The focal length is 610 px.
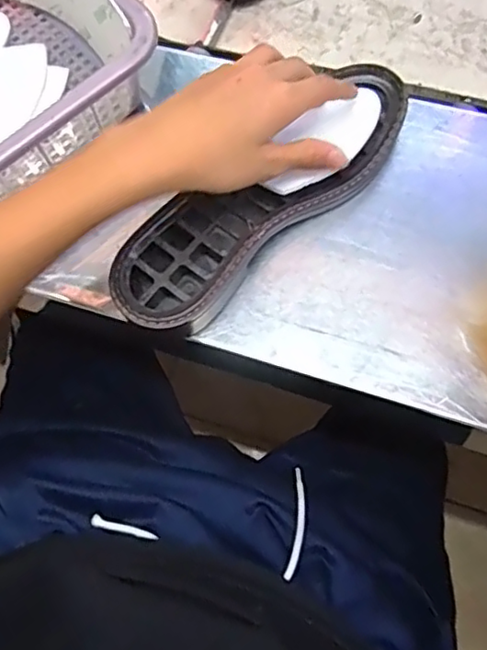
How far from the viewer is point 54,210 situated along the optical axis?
33.1cm

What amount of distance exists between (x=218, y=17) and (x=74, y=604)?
1.544 ft

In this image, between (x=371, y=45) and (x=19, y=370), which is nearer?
(x=371, y=45)

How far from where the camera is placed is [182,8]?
1.753 feet

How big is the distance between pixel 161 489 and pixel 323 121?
0.289 metres

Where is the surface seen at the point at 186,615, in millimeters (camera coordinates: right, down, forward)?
(-32, 160, 361)

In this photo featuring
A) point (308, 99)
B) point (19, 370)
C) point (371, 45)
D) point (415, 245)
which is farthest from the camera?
point (19, 370)

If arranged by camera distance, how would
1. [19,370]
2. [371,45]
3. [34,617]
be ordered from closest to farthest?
[34,617] < [371,45] < [19,370]

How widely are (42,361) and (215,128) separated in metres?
0.311

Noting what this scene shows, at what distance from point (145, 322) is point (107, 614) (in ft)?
0.532

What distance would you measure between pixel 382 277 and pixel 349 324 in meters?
0.041

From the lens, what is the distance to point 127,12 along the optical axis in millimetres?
397

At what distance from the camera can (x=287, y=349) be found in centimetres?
41.5

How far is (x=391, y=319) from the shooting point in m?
0.413

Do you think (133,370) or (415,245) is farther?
(133,370)

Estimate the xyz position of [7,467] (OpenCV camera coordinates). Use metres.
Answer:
(-0.171, 0.101, 0.459)

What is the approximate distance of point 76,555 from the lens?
37.9 centimetres

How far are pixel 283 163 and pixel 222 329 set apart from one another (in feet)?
0.392

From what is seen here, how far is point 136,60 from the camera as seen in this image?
1.280 feet

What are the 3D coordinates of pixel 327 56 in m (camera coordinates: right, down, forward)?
(0.072, -0.231, 0.502)

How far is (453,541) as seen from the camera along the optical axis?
112.9 cm

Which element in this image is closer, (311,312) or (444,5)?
(311,312)

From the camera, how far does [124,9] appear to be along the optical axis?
39.6 cm
